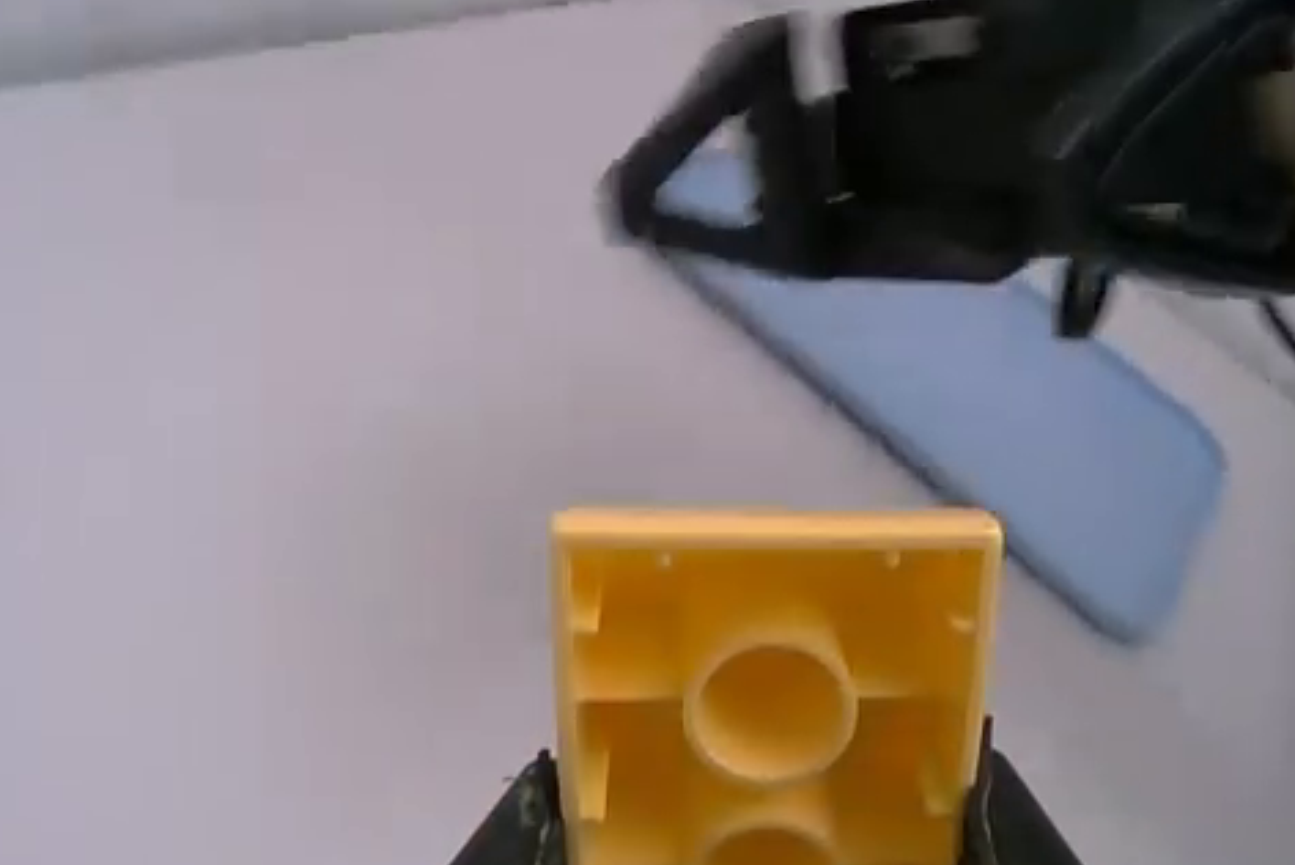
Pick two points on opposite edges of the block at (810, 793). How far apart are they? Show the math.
Actual size ≈ 3.2 cm
Edge pixels: (561, 793), (978, 793)
Size in the image = 978 − 561 = 417 px
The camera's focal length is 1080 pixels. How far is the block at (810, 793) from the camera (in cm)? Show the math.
Distance from the camera = focal length × actual size ÷ size in the image = 1080 × 3.2 ÷ 417 = 8.3 cm
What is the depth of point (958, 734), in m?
0.081
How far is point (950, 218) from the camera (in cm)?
25.1
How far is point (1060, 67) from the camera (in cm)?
22.5
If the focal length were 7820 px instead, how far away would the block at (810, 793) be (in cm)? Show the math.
Distance from the camera = focal length × actual size ÷ size in the image = 7820 × 3.2 ÷ 417 = 60.0 cm
